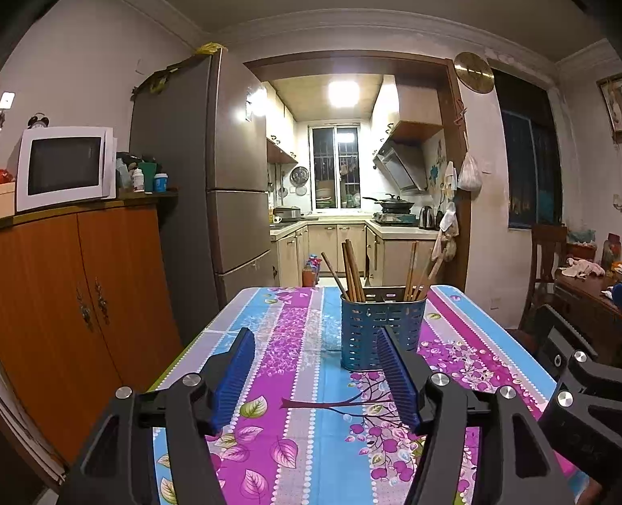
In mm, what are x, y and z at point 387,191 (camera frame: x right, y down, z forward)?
(1141, -927, 3555)

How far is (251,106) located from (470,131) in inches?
55.81

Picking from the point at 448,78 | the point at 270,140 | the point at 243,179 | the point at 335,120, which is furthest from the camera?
the point at 335,120

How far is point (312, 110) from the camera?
3046 mm

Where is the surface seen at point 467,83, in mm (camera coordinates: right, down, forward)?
(1114, -1244, 1220)

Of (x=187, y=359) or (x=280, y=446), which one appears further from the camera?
(x=187, y=359)

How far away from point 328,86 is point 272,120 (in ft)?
2.442

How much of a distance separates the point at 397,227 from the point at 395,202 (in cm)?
32.0

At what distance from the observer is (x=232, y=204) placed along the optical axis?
107.4 centimetres

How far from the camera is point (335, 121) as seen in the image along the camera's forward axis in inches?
136.45

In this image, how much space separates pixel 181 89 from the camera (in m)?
0.887

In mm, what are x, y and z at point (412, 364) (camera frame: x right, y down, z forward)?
(39, 43, 83)

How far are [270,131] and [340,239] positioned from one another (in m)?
1.720

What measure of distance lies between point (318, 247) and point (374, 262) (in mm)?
1210

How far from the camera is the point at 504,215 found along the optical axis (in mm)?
1383

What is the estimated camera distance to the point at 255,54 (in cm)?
137.5

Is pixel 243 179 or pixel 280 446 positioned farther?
pixel 243 179

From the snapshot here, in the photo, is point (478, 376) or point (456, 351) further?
point (456, 351)

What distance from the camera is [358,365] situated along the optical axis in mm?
419

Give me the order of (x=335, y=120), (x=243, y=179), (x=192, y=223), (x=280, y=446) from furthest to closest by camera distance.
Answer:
1. (x=335, y=120)
2. (x=243, y=179)
3. (x=192, y=223)
4. (x=280, y=446)

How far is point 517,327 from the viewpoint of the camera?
59.34 inches

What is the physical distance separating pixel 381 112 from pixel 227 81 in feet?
6.559

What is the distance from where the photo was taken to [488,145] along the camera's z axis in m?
1.303
